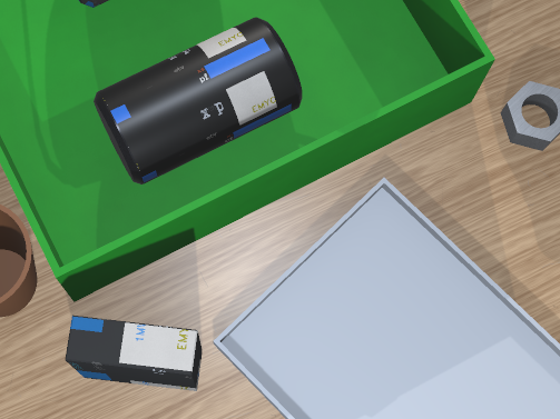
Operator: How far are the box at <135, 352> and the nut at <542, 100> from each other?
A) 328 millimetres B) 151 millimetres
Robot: A
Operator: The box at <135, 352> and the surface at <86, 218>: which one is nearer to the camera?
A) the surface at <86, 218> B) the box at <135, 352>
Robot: B
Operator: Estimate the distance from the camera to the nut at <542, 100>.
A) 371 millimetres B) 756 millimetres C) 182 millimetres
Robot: B
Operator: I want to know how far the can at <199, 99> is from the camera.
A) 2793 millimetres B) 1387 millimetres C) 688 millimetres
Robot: C
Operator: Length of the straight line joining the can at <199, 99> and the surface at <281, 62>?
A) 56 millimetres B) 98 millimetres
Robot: A
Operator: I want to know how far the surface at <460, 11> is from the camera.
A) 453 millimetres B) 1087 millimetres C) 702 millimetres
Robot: C
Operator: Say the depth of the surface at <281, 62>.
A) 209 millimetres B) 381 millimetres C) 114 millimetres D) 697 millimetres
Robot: D
